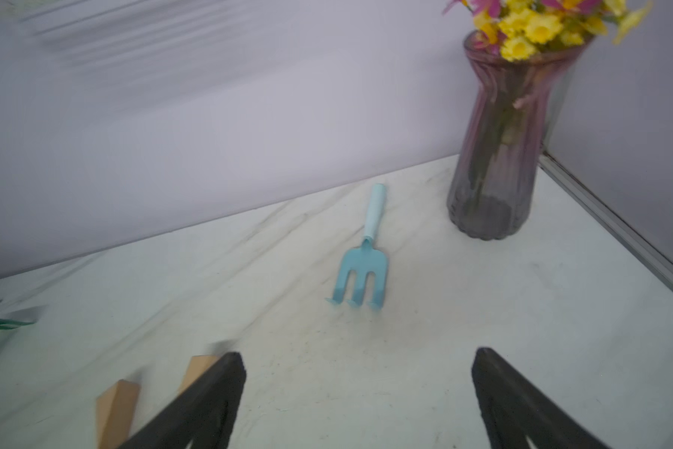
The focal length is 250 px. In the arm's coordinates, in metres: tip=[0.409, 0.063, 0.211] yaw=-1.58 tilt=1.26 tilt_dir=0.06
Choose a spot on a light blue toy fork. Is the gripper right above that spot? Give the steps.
Light blue toy fork: at (363, 259)
Going straight down, the gripper lands at: (402, 441)
Gap right in the image ≈ -0.030 m
Gap up in the image ≈ 0.184 m
Image right, in the arm's axes = (cos(yaw), sin(yaw)) = (cos(-1.58), sin(-1.58)) = (-0.009, -1.000)
Image up, in the arm's axes = (-sin(yaw), cos(yaw)) = (1.000, -0.009)
Move = gap right · image right + gap up · image up = -0.030 · (-0.009, -1.000) + 0.184 · (1.000, -0.009) = (0.184, 0.028) m
New position = tip + move = (0.409, 0.063) + (0.184, 0.028) = (0.593, 0.091) m
Distance to move = √(0.184² + 0.028²) = 0.186 m
Lined up (within 0.02 m)? 0.186 ≥ 0.02, so no
